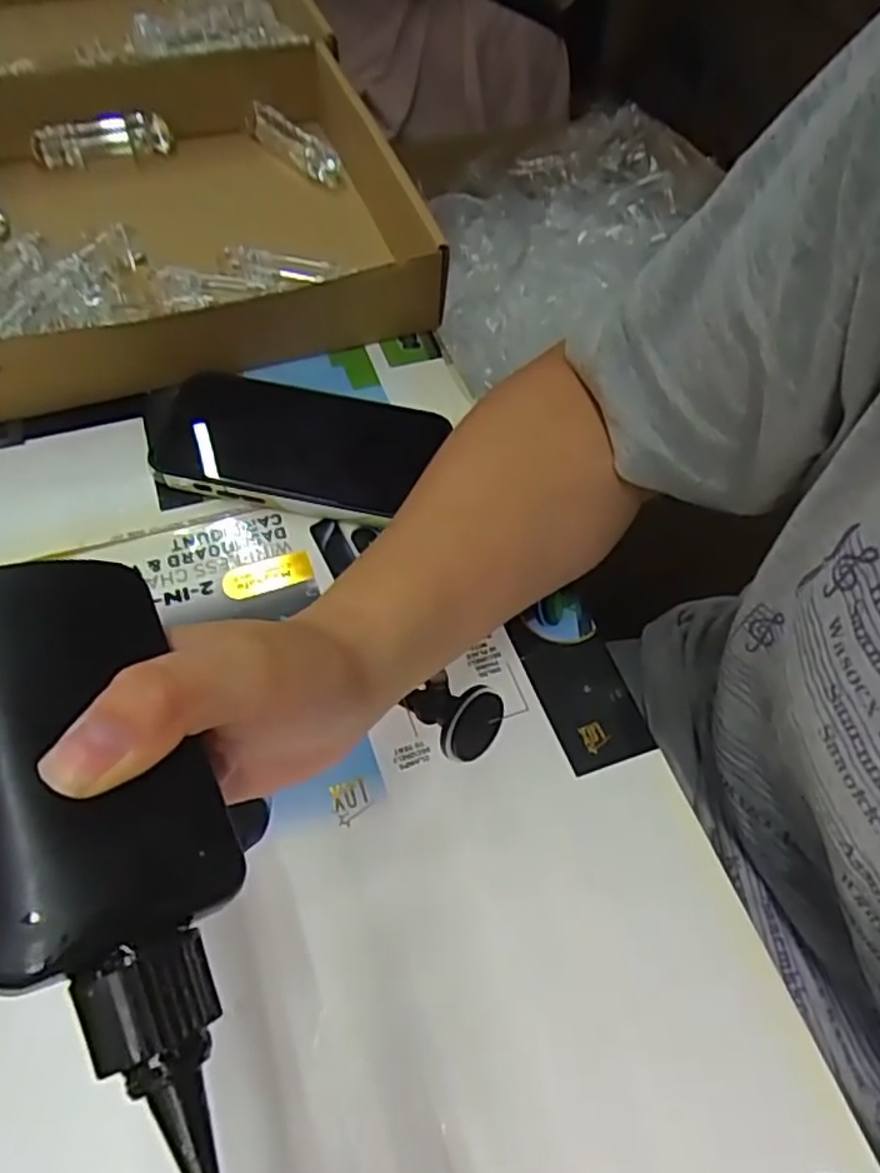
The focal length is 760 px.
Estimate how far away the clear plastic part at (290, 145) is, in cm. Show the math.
Edge pixels: (250, 111), (344, 178)
True size ≈ 8.7 cm
Size in pixels = √((344 - 250)² + (178 - 111)²) = 115 px
Distance from the camera = focal length · true size / size in pixels = 760 · 8.7 / 115 = 57.5 cm
